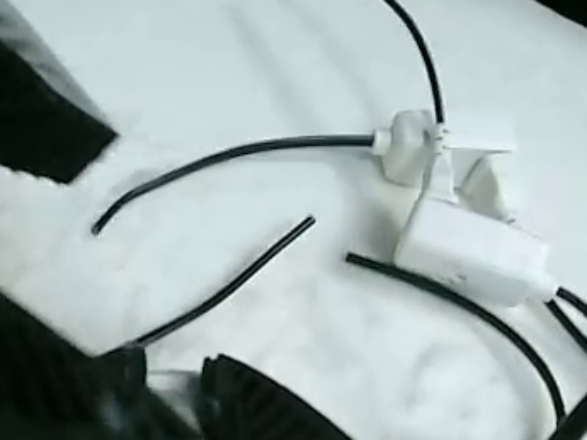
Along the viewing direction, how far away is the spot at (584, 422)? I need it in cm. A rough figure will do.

16cm.

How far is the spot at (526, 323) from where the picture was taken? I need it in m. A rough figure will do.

0.30m.

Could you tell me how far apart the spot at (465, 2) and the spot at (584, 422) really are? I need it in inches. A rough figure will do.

13in.

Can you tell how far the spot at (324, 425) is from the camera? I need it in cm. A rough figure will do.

11cm.

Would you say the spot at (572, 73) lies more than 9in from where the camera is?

Yes.

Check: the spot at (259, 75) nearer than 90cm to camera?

Yes.

